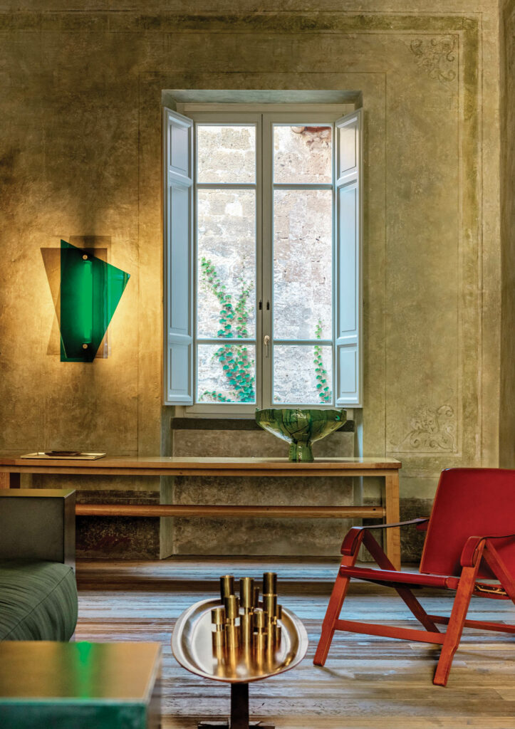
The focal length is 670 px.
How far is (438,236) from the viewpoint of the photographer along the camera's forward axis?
5.25 m

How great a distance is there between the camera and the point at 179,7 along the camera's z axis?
5.27m

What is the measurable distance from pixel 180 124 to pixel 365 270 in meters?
1.87

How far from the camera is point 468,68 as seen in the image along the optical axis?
5.27 meters

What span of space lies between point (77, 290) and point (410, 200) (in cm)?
271

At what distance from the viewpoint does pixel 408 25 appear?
208 inches

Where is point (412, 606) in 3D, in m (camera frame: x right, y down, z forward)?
(0.77, 1.20, 3.33)

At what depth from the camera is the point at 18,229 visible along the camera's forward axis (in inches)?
208

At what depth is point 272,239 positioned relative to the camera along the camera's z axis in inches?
216

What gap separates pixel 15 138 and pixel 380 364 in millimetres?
3375

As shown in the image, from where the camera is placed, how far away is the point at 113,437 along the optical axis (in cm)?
522

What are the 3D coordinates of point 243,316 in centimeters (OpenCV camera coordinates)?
(-11, -40, 550)

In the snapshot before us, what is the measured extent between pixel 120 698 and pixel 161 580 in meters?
3.47

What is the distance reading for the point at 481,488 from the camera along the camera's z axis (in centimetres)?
342

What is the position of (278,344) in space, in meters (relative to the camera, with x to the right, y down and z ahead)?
(0.17, -0.16, 5.50)

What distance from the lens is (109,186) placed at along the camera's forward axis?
17.2 ft

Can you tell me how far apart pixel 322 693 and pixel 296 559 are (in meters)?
2.47

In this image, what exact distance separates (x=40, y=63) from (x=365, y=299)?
317cm
